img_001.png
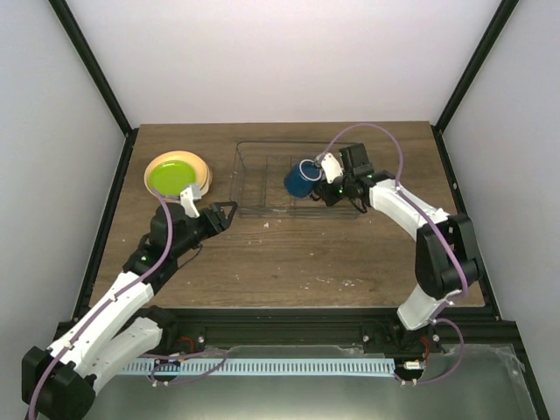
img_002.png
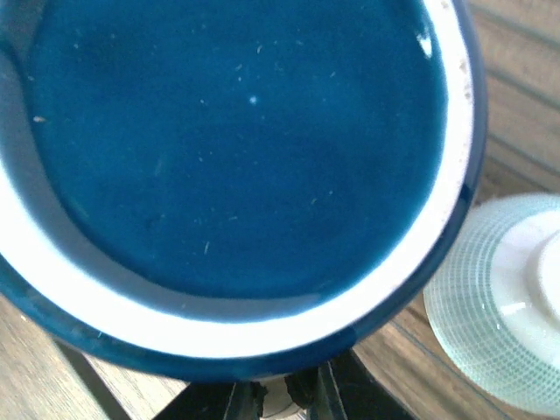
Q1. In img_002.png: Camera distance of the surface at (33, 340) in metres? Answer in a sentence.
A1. From where the picture was taken, the surface at (33, 340) is about 0.242 m away.

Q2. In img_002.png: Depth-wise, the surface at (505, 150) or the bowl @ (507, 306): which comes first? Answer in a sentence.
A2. Comparing the surface at (505, 150) with the bowl @ (507, 306), the nearer to the camera is the bowl @ (507, 306).

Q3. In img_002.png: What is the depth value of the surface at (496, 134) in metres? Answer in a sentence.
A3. The camera is separated from the surface at (496, 134) by 0.237 m.

